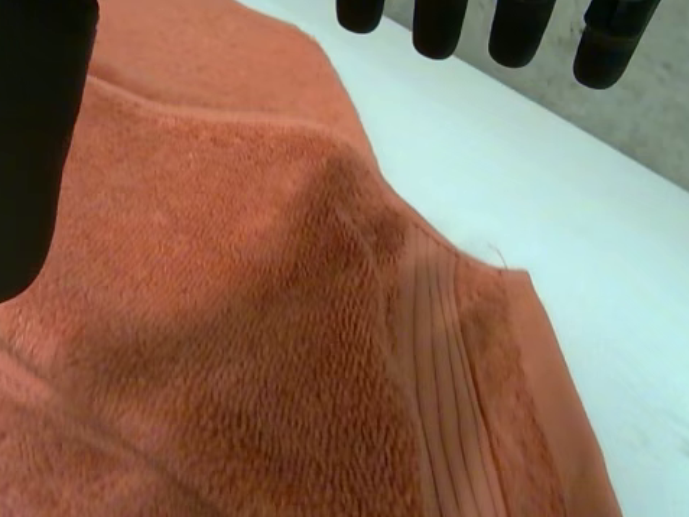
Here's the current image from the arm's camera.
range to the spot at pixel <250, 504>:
13.6 cm
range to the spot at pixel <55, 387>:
14.5 cm
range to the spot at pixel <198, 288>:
18.0 cm
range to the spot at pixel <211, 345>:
16.6 cm
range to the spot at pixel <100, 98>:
24.2 cm
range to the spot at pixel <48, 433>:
13.8 cm
